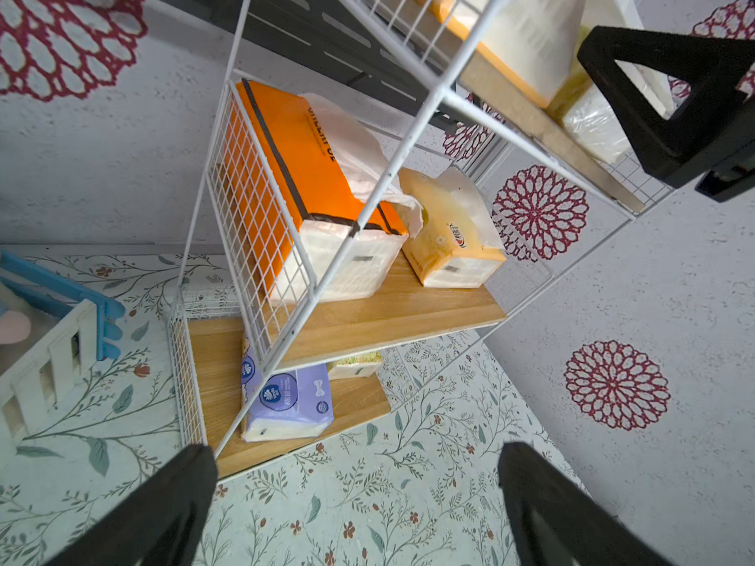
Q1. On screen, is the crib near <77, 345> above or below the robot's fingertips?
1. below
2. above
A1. 2.

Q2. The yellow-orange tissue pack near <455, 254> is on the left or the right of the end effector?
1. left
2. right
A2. 2.

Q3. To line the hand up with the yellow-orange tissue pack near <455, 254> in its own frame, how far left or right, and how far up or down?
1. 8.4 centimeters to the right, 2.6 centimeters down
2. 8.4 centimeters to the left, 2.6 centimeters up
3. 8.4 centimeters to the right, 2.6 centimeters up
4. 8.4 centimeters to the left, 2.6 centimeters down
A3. 1.

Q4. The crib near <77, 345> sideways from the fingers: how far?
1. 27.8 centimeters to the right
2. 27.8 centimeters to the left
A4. 2.

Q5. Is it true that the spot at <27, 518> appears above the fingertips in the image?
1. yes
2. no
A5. 2.

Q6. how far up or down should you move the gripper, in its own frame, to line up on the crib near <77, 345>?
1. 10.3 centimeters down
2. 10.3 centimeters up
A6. 1.

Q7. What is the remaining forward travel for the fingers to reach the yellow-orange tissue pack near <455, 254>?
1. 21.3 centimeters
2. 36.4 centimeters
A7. 1.

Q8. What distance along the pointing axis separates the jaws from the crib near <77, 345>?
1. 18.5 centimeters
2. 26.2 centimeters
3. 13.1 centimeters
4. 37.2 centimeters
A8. 1.

